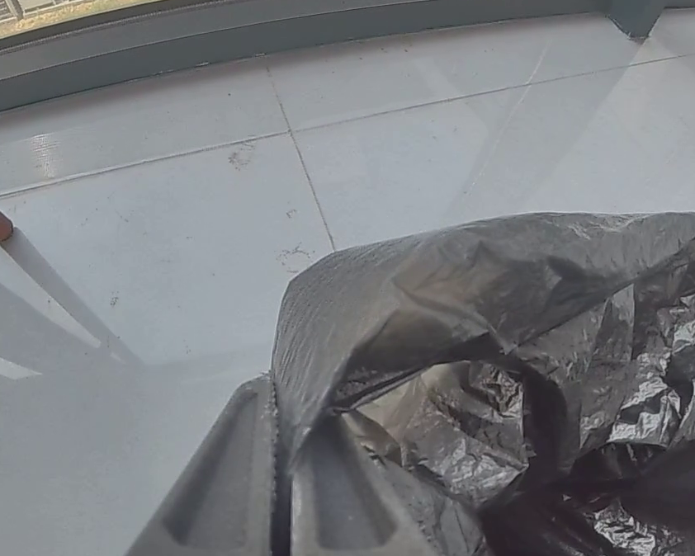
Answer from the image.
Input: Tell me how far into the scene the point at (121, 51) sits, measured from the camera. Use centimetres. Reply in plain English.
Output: Approximately 41.8 centimetres.
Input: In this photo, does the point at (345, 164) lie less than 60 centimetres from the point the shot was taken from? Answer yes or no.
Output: Yes
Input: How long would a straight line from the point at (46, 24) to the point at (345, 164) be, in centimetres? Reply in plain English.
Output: approx 44.5 centimetres
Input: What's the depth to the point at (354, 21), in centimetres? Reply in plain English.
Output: Approximately 50.8 centimetres.
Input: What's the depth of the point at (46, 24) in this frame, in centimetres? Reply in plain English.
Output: Close to 40.7 centimetres.
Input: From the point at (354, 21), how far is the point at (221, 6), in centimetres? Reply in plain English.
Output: About 18.3 centimetres apart.
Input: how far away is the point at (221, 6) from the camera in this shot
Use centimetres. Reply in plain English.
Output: That's 46.8 centimetres.
